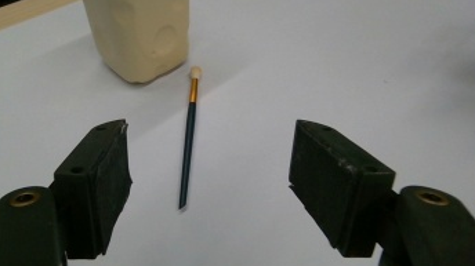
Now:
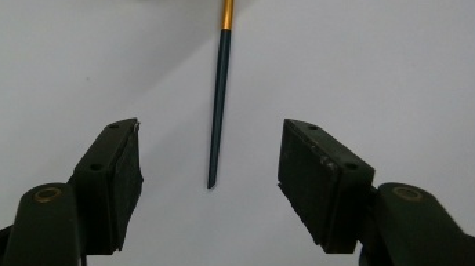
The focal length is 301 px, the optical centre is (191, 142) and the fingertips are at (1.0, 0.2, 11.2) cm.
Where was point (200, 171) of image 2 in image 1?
[173, 197]
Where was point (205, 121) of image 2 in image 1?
[176, 161]
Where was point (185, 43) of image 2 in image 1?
[162, 113]
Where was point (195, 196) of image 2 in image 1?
[168, 217]
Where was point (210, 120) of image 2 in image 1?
[181, 160]
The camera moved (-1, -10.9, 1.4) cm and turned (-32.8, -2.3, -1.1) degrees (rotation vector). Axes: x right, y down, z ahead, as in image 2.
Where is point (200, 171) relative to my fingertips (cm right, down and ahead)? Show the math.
Match in image 1: (173, 197)
Lens distortion: small
Without the rotation = (173, 197) rotated by (32.8, 2.3, 1.1) degrees = (185, 17)
Shift in y = 17 - 171 = -154 px
Pixels from centre = 17 - 142 = -125 px
Depth = (focal length · move down - pixels from centre · move ahead) / shift = (301 · (-10.9) - (-125) · 1.4) / (-154) = (-3280.9 - (-175)) / (-154) = -3105.9 / (-154) = 20.2 cm
Right of the camera = (x - centre x) · depth / focal length = (200 - 191) · 20.2 / 301 = 0.6 cm
Down from the camera = (y - centre y) · depth / focal length = (171 - 142) · 20.2 / 301 = 1.9 cm
From the fingertips = (right, down, depth) - fingertips = (0.6, 1.9, 20.2) - (1.0, 0.2, 11.2) = (-0.4, 1.7, 9.0) cm
Between the fingers? no
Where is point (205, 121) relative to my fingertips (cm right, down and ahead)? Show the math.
Match in image 1: (176, 161)
Lens distortion: small
Without the rotation = (176, 161) rotated by (32.8, 2.3, 1.1) degrees = (189, -26)
Shift in y = -26 - 121 = -147 px
Pixels from centre = -26 - 142 = -168 px
Depth = (focal length · move down - pixels from centre · move ahead) / shift = (301 · (-10.9) - (-168) · 1.4) / (-147) = (-3280.9 - (-235.2)) / (-147) = -3045.7 / (-147) = 20.7 cm
Right of the camera = (x - centre x) · depth / focal length = (205 - 191) · 20.7 / 301 = 1.0 cm
Down from the camera = (y - centre y) · depth / focal length = (121 - 142) · 20.7 / 301 = -1.4 cm
From the fingertips = (right, down, depth) - fingertips = (1.0, -1.4, 20.7) - (1.0, 0.2, 11.2) = (0.0, -1.6, 9.5) cm
Between the fingers? no
